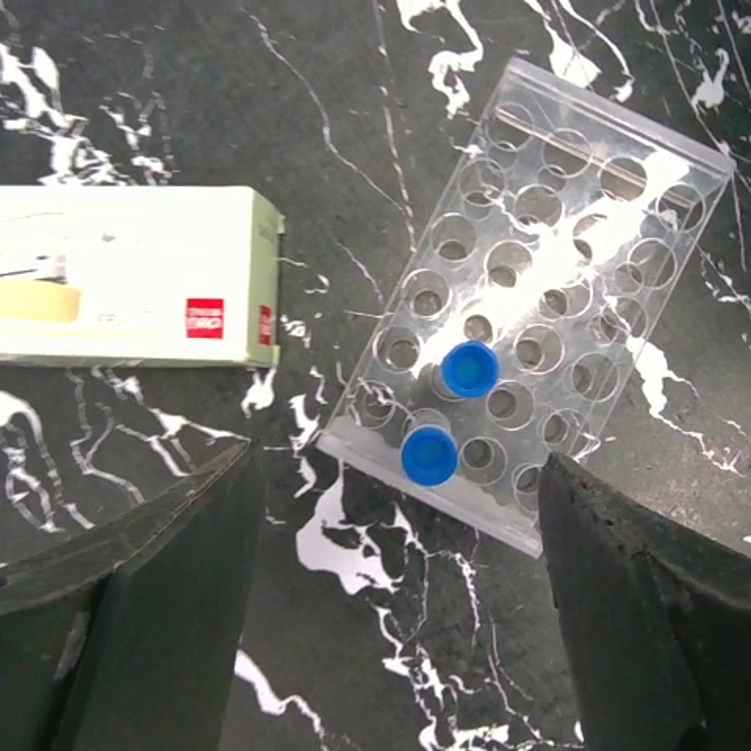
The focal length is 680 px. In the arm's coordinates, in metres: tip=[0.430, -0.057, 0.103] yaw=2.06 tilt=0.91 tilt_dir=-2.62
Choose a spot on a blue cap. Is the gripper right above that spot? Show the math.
Blue cap: pixel (427, 446)
Spot straight below the gripper: (398, 462)
Offset right in the picture ~ 0.007 m
Offset up in the picture ~ 0.004 m
Picture right, in the arm's axes = (cos(yaw), sin(yaw)) = (cos(2.06), sin(2.06)) = (-0.470, 0.883)
Picture up, in the arm's axes = (-sin(yaw), cos(yaw)) = (-0.883, -0.470)
Move = offset right * picture right + offset up * picture up = 0.007 * (-0.470, 0.883) + 0.004 * (-0.883, -0.470) = (-0.007, 0.004) m
New position = tip + move = (0.430, -0.057) + (-0.007, 0.004) = (0.423, -0.053) m
Distance to move = sqrt((-0.007)**2 + 0.004**2) = 0.008 m
Lined up (within 0.02 m)? 0.008 < 0.02, so yes
